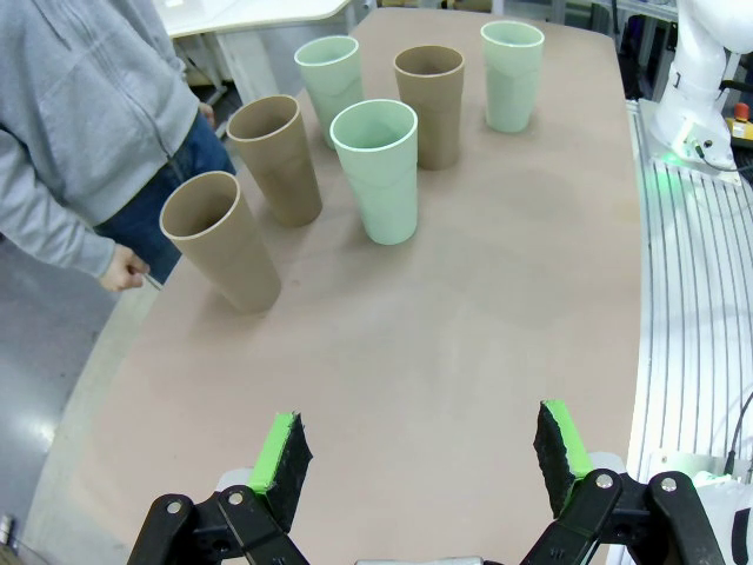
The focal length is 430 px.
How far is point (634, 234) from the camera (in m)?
0.49
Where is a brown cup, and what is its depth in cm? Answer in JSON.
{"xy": [291, 197], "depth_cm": 51.2}
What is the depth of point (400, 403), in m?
0.42
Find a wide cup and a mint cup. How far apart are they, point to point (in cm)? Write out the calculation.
Wide cup: at (202, 203), depth ≈ 42.2 cm
Mint cup: at (374, 134), depth ≈ 46.1 cm
Gap across the image ≈ 20.0 cm
Depth gap = 46.1 − 42.2 = 3.9 cm
Distance = √(gap across the image² + depth gap²) = √(20.0² + 3.9²) = 20.4 cm
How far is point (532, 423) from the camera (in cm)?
38.9
